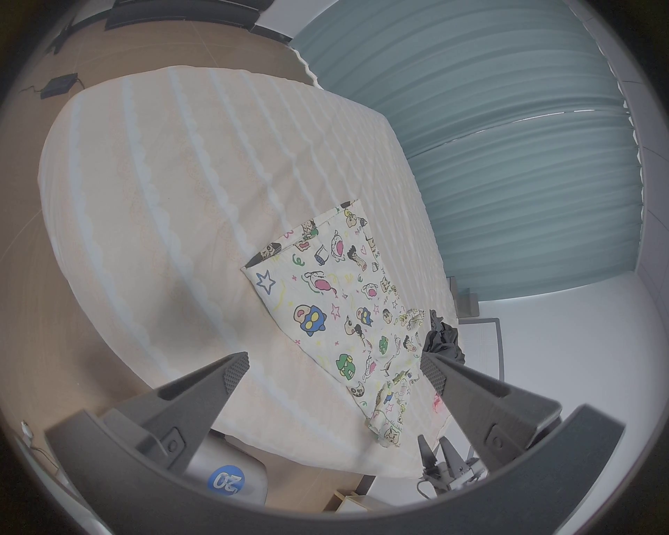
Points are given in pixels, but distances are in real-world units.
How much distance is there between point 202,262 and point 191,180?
0.331ft

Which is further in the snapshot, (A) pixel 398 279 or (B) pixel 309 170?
(A) pixel 398 279

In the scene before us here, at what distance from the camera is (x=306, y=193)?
0.309m

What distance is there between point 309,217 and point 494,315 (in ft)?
6.956

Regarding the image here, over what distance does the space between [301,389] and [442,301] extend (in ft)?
3.799

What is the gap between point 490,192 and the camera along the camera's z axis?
3.616ft

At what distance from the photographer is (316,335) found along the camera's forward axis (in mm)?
256

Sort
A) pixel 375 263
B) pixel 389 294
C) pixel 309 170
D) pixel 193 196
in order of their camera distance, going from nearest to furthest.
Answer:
pixel 193 196, pixel 309 170, pixel 375 263, pixel 389 294

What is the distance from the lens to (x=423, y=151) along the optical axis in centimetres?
120.1

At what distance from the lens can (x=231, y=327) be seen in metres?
0.181

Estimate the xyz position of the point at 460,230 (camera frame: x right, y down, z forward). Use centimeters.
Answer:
(114.6, -33.5, 141.6)

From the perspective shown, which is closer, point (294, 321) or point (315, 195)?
point (294, 321)

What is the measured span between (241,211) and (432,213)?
1.659 metres

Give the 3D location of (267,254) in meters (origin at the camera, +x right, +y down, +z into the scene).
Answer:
(-0.090, -0.018, 0.235)

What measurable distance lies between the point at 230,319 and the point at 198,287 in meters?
0.050

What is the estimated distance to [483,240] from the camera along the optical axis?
1.345m

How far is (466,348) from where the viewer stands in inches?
53.75

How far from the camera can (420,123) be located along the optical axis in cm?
108.2

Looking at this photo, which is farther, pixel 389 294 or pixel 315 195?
pixel 389 294

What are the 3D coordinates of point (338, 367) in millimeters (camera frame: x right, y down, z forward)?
(7, 167, 276)

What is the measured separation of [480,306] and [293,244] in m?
2.254

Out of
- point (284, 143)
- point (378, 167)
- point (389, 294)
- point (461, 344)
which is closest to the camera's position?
point (284, 143)

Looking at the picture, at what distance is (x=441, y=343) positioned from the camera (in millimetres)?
743
